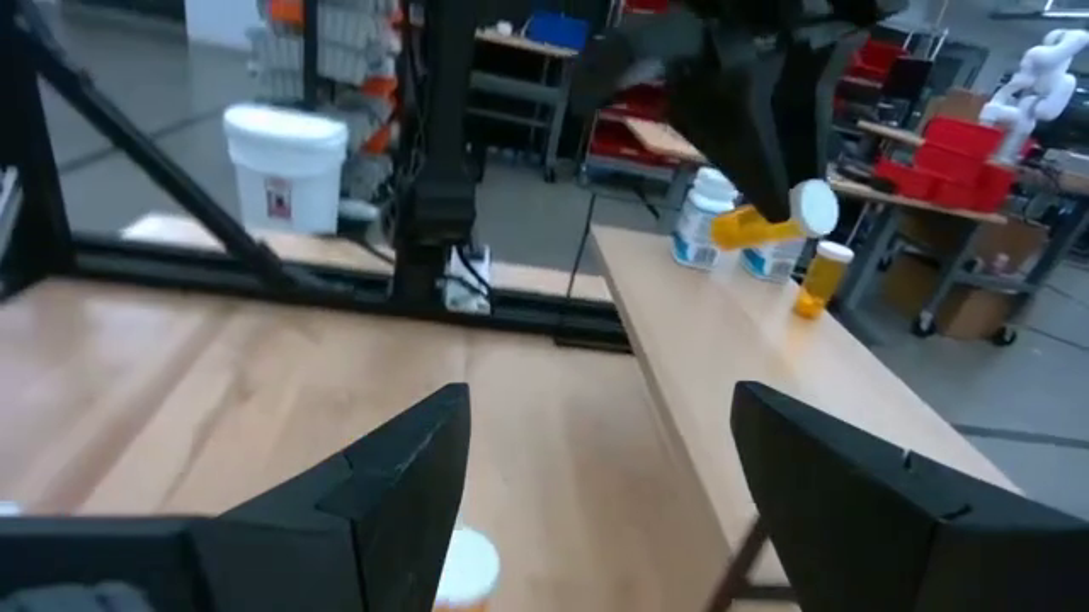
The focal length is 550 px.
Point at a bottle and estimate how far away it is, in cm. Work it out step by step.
Position in the image: (742, 230)
Opposite edges: (718, 246), (835, 199)
Size in the image = sqrt((835 - 718)^2 + (246 - 199)^2) = 126 px
Actual size ≈ 6.2 cm
Depth = focal length * actual size / size in the image = 550 * 6.2 / 126 = 27.1 cm
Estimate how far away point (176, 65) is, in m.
4.60
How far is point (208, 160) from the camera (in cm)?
316.3
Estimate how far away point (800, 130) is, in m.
0.27
